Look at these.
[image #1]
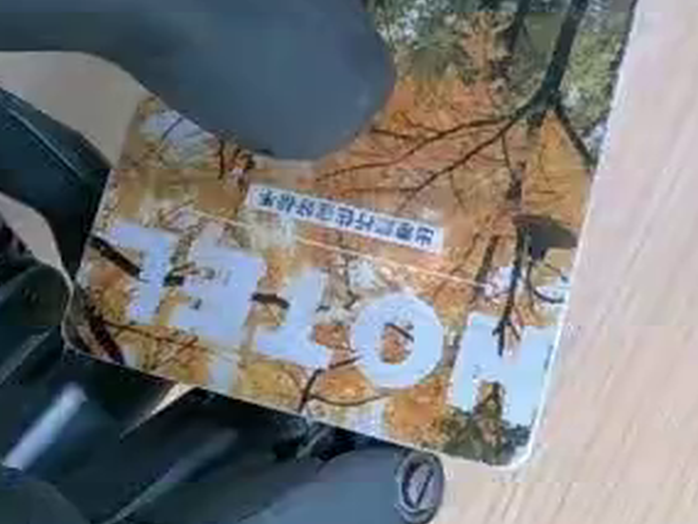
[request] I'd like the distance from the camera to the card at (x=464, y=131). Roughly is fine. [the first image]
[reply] 120 mm
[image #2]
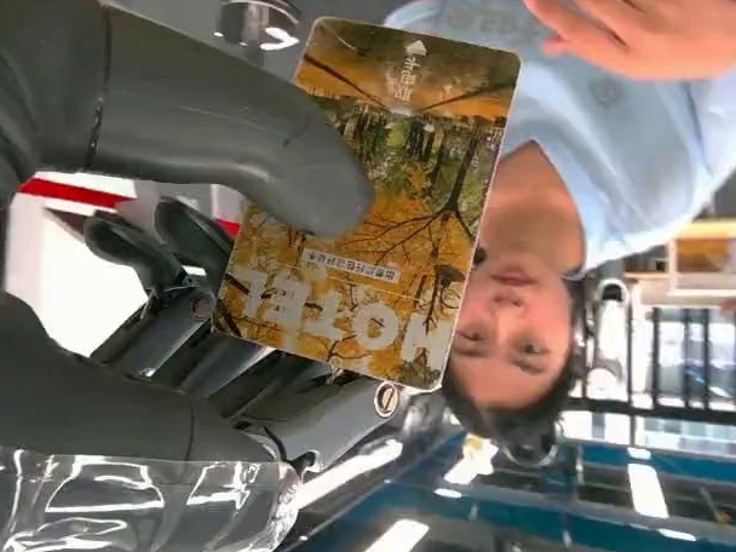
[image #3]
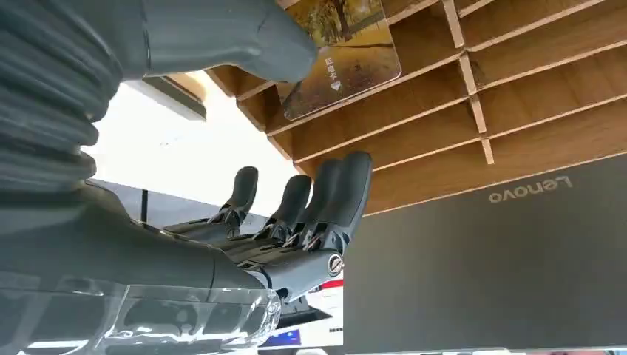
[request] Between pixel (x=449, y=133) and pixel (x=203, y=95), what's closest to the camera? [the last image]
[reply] pixel (x=449, y=133)
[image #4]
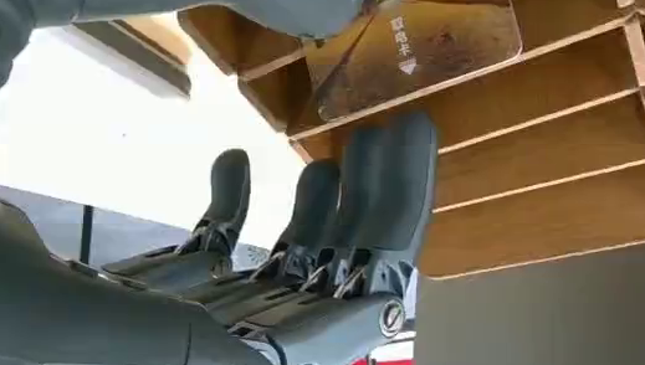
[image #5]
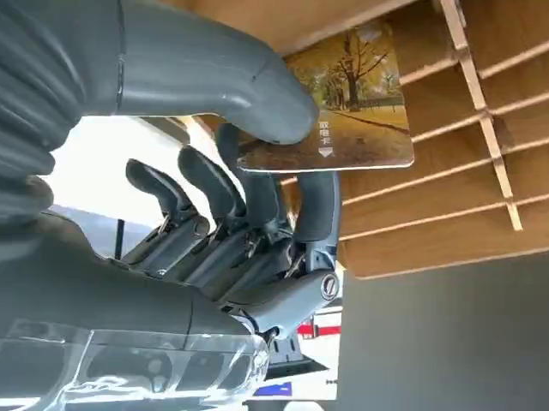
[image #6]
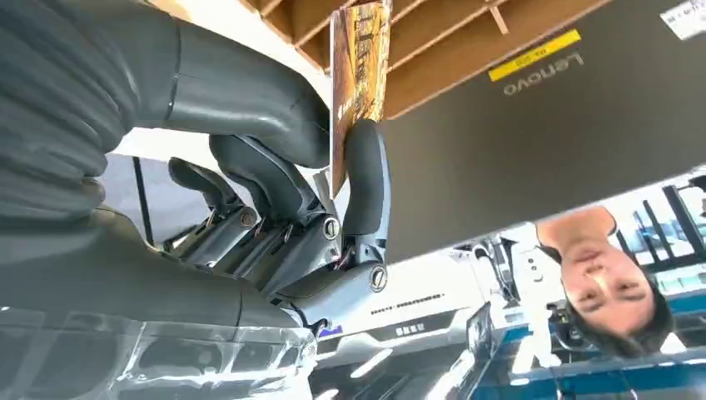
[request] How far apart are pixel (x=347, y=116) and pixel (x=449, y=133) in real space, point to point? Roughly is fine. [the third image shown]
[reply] 56 mm
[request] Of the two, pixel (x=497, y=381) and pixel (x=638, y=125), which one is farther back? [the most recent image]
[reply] pixel (x=497, y=381)
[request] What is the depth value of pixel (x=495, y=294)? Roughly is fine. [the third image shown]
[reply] 244 mm
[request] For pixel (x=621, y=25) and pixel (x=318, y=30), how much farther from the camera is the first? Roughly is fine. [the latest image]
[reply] 77 mm
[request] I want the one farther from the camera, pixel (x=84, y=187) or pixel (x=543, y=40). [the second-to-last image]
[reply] pixel (x=84, y=187)
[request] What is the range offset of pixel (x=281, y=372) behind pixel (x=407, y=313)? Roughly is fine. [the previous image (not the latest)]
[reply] 1052 mm
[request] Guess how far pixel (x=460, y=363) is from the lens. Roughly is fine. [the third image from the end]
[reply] 298 mm
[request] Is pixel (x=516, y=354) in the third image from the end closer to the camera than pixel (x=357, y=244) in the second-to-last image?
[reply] no
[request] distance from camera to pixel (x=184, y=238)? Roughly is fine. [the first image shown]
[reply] 126 mm
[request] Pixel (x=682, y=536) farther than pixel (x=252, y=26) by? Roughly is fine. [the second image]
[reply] 1609 mm
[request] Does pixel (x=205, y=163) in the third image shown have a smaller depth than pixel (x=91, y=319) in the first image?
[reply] no
